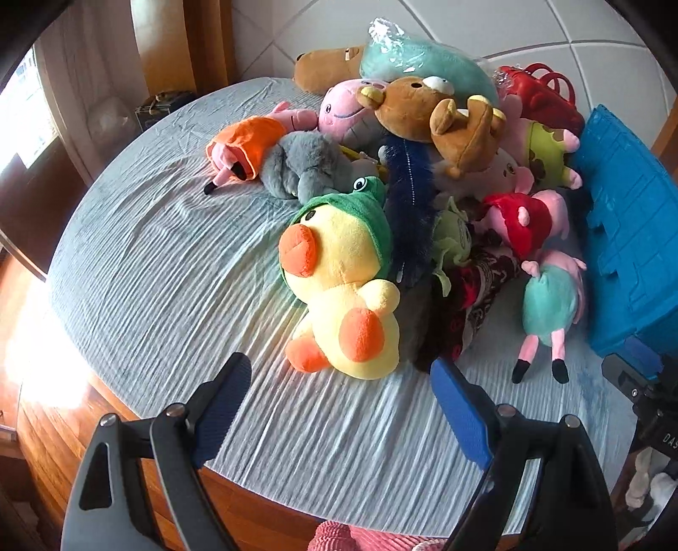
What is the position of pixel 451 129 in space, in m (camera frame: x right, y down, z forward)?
(0.134, -0.187, 0.245)

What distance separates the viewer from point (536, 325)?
25.1cm

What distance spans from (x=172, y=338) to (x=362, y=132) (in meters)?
0.40

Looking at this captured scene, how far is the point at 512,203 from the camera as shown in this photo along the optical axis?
0.27 meters

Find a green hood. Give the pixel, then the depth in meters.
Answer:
(377,224), 0.211 meters

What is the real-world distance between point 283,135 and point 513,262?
0.38 m

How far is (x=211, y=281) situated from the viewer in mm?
298

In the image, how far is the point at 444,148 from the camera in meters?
0.27

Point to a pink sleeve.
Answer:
[365, 538]

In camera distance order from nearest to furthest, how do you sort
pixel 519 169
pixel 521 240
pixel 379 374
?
pixel 379 374, pixel 521 240, pixel 519 169

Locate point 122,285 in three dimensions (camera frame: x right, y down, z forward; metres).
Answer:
(-0.315, -0.003, 0.283)

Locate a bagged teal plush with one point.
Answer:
(424, 59)

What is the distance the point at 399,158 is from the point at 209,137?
415 mm

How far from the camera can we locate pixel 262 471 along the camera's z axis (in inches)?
8.20

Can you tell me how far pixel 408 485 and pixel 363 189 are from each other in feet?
1.01

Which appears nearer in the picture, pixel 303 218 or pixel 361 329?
pixel 361 329

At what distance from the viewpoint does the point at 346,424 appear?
0.779 ft

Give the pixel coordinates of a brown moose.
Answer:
[445,123]

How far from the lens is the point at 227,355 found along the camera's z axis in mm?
260

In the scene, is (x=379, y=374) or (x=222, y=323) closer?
(x=379, y=374)

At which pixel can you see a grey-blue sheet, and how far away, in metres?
[161, 263], 0.303 metres

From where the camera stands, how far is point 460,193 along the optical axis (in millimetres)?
356
